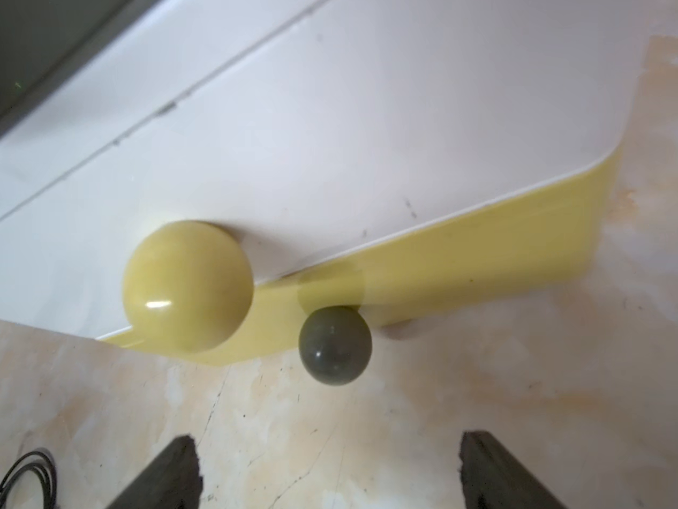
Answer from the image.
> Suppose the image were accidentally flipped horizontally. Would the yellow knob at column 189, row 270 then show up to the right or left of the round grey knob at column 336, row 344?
right
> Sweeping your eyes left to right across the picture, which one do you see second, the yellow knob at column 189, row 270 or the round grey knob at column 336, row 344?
the round grey knob
